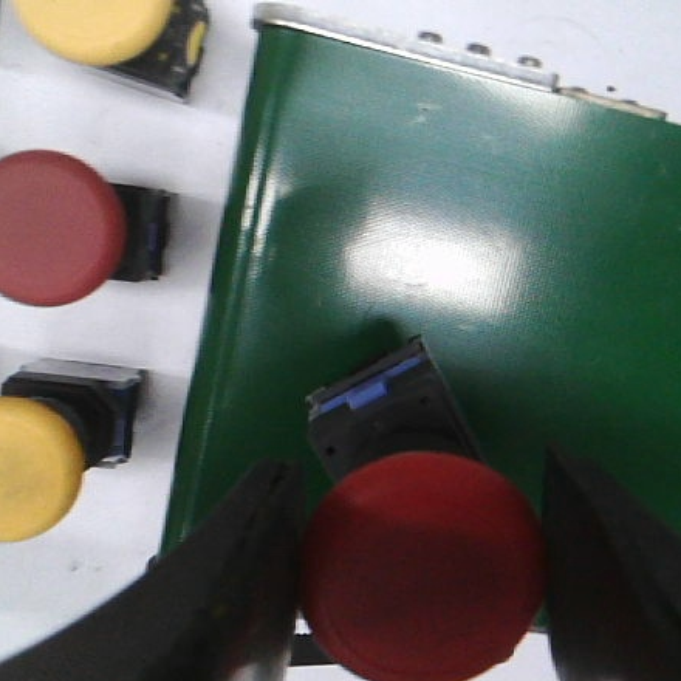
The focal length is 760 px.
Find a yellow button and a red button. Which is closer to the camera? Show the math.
Yellow button: at (6, 457), depth ~ 19.1 cm
Red button: at (423, 579), depth ~ 11.4 cm
Compare the depths: 11.4 < 19.1
Closer to the camera: red button
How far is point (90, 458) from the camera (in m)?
0.228
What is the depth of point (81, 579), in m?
0.275
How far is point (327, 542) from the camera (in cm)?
11.5
